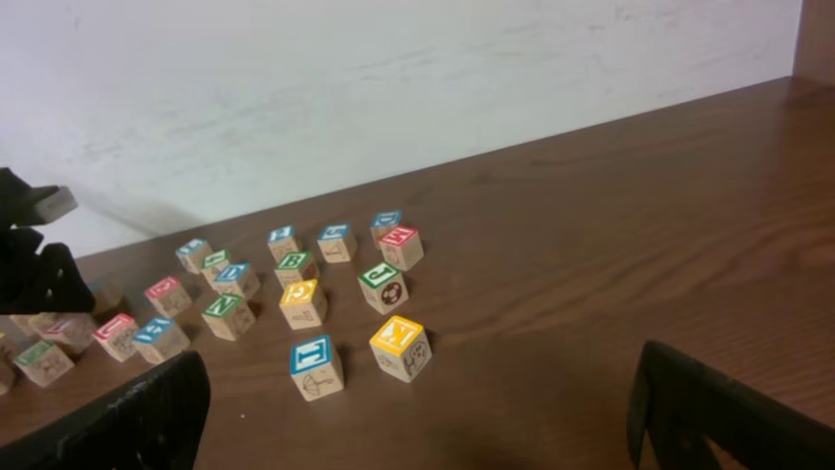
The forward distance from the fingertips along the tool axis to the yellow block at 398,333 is 17.2 cm.
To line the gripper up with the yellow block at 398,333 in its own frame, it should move 1.2 cm to the left and 11.9 cm down.
